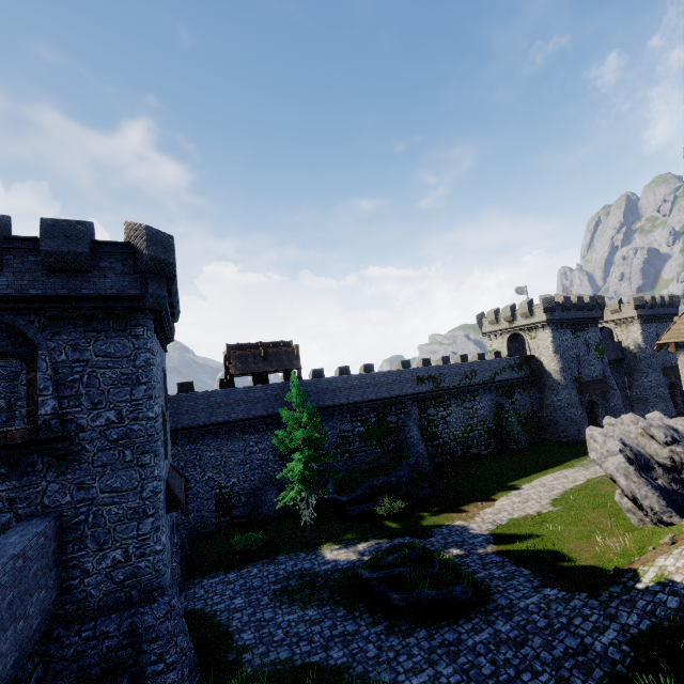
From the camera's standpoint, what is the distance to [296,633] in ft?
45.7

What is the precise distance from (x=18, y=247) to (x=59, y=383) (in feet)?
16.0

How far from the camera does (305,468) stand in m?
20.3

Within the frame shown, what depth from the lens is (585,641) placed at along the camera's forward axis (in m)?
11.2

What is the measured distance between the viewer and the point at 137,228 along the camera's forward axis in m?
13.3

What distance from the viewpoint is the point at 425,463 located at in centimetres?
3281

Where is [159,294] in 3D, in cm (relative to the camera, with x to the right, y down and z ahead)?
(-732, -191, 1374)

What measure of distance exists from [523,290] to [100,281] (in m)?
55.3

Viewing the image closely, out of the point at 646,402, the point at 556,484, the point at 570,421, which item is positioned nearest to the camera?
the point at 556,484

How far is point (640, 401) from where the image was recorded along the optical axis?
49312 millimetres

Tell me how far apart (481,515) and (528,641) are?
1138 centimetres

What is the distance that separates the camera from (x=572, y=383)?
1582 inches

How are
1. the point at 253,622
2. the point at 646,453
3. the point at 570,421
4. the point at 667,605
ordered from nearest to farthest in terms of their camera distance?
the point at 667,605 < the point at 253,622 < the point at 646,453 < the point at 570,421

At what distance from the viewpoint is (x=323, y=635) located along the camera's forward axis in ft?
44.9

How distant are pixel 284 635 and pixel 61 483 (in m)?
10.4

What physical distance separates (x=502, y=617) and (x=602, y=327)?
56339 millimetres

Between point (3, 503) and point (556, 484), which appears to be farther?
point (556, 484)

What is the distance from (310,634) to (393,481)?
13.7 metres

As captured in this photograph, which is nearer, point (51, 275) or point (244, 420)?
point (51, 275)

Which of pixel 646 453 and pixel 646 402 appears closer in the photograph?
pixel 646 453

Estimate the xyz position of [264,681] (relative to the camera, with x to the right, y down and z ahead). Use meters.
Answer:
(-2.66, 11.63, 11.72)

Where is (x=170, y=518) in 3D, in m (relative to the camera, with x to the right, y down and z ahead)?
(-8.46, 8.72, 16.86)

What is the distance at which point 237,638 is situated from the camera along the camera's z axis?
13.9 meters
